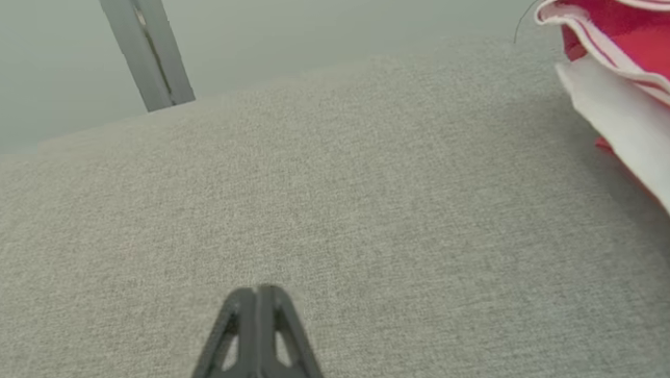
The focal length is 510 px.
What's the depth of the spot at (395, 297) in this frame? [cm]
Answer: Around 20.6cm.
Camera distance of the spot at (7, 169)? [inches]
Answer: It's 15.1in away.
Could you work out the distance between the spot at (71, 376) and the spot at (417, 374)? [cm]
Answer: 13.9cm
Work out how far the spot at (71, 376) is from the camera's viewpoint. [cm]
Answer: Roughly 19.3cm.
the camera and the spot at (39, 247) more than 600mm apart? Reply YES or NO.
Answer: NO.
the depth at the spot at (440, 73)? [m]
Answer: Maybe 0.362m.
